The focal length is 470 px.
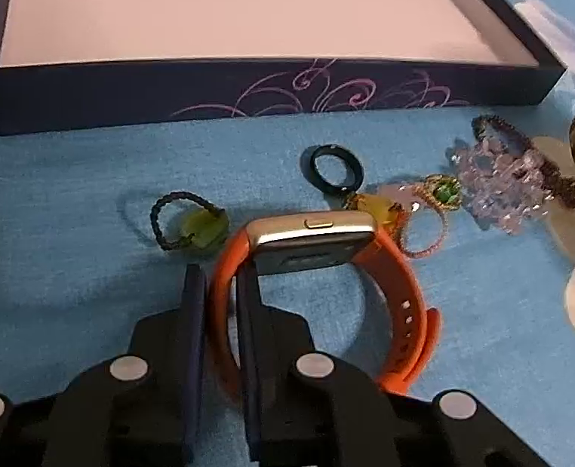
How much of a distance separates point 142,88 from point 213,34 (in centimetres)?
6.9

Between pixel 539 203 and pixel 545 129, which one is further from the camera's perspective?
pixel 545 129

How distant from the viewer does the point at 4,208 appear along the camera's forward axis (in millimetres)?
128

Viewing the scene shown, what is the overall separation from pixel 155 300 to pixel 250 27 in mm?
143

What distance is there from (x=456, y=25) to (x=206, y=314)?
264 millimetres

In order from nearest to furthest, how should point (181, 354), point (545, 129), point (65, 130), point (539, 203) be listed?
point (181, 354) → point (65, 130) → point (539, 203) → point (545, 129)

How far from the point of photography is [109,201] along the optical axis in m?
0.14

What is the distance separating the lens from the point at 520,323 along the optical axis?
169 millimetres

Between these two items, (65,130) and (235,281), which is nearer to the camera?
(235,281)

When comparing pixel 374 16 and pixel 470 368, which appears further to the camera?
pixel 374 16

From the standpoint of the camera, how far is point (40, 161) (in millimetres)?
140

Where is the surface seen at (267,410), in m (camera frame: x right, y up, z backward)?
(-0.003, -0.030, -0.075)

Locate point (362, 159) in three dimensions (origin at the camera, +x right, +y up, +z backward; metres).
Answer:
(0.031, 0.029, -0.186)

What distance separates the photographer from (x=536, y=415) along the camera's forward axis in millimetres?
149

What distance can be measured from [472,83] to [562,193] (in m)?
0.08

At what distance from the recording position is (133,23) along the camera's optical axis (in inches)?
7.30

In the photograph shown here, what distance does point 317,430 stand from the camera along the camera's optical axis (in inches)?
2.88

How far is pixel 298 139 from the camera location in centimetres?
18.1

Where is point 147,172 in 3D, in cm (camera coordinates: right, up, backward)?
(-4.7, 2.0, -15.2)

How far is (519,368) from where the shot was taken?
0.518 ft

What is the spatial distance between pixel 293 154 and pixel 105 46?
0.303 ft

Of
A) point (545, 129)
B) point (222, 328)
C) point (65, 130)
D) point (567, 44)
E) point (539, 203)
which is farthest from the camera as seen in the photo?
point (567, 44)

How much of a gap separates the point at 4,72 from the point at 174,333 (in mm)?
97
